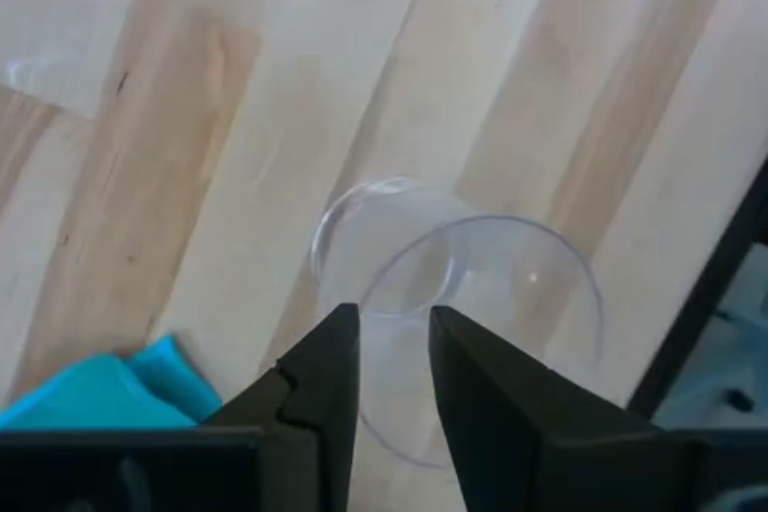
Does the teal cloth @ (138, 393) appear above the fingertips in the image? No.
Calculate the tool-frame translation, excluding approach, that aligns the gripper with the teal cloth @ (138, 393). Left 9.2 centimeters, then down 6.6 centimeters.
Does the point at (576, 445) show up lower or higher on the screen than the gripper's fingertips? Lower.
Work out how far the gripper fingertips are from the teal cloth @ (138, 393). 12.9 centimeters.
